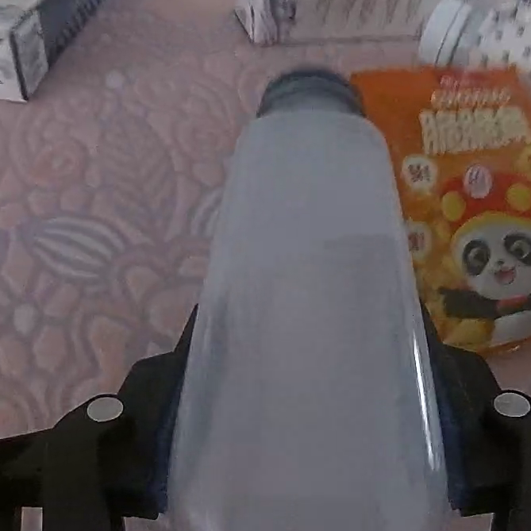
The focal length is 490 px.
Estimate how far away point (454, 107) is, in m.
0.173
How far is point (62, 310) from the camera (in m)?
0.134
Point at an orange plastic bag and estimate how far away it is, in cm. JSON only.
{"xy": [516, 254], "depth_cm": 15.5}
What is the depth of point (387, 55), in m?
0.261
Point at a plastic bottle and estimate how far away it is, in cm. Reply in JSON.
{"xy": [309, 475], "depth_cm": 6.4}
